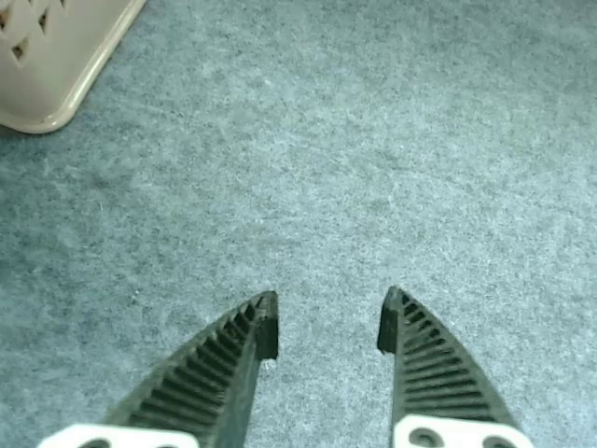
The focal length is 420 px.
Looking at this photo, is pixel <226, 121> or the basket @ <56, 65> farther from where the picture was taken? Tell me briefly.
Measured from the camera, the farther of pixel <226, 121> and the basket @ <56, 65> is pixel <226, 121>.
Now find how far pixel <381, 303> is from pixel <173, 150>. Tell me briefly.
As the crow flies, pixel <173, 150> to pixel <381, 303> is 13 cm.
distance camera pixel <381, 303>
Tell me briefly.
Pixel <381, 303> sits 22 cm from the camera.
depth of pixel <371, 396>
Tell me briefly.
From where the picture was taken, pixel <371, 396> is about 20 cm away.
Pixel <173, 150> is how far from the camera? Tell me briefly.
Relative to the camera, pixel <173, 150> sits at a depth of 22 cm.
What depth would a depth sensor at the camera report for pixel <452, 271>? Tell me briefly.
Pixel <452, 271> sits 23 cm from the camera.
